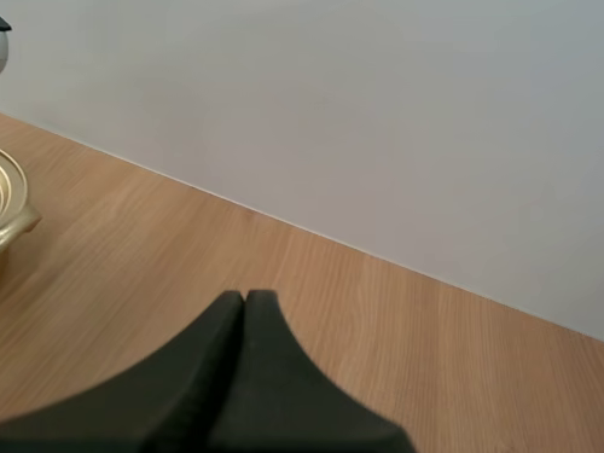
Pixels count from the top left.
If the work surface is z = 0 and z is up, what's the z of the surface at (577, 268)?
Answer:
73 millimetres
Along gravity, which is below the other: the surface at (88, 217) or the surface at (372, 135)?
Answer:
the surface at (88, 217)
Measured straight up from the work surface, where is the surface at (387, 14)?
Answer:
235 millimetres
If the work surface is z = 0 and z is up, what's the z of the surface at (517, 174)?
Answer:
143 millimetres
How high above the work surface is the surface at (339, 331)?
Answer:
0 millimetres
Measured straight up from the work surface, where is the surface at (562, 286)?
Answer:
47 millimetres
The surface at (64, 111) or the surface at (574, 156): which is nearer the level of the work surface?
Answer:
the surface at (64, 111)
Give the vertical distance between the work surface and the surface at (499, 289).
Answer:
16 millimetres
